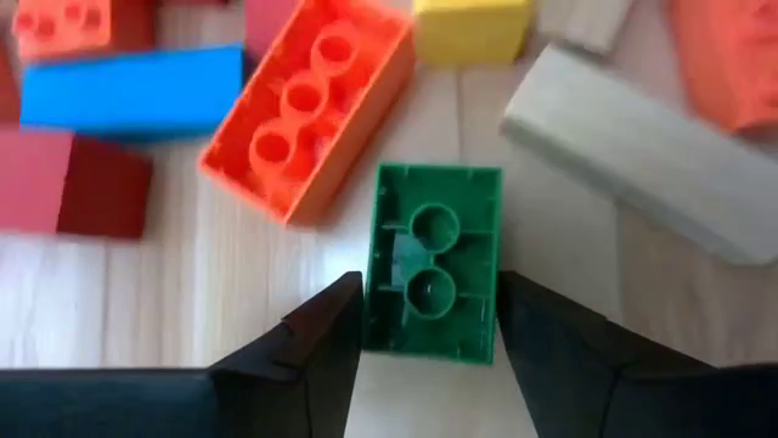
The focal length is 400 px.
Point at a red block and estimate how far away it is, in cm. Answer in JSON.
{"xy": [74, 181], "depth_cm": 10.7}
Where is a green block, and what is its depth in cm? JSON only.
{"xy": [430, 293], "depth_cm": 9.7}
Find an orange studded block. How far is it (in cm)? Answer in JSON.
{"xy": [63, 28], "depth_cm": 12.2}
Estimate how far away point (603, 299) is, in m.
0.112
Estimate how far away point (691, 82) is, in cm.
11.1
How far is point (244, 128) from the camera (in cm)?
10.9
